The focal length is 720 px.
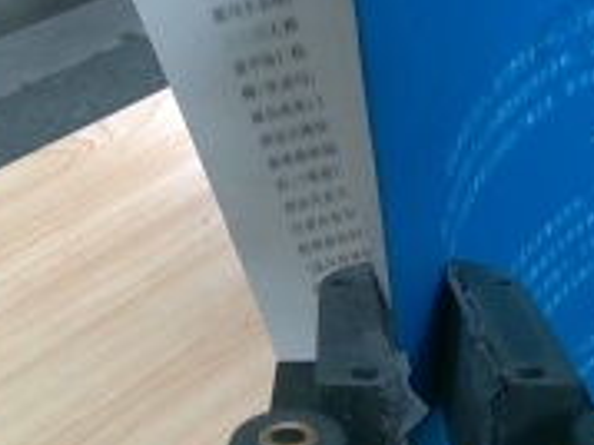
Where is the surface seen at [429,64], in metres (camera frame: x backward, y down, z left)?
(-0.112, -0.024, -0.021)

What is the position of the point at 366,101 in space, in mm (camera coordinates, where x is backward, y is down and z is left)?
(-105, -17, -10)

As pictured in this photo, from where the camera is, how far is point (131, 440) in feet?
1.022

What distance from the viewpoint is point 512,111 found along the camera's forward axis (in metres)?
0.120

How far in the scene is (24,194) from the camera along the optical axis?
42.1 cm

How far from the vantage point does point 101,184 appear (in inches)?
16.72

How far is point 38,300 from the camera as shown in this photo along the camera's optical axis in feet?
1.204

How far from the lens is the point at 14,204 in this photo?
0.416 m

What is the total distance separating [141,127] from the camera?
458mm

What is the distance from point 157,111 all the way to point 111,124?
3.0 cm

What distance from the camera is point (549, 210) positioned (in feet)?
0.442

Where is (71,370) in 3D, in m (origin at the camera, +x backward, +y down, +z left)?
(-0.338, 0.069, 0.105)

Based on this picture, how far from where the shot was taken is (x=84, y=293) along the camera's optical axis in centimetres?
36.9

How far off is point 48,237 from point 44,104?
3.720ft
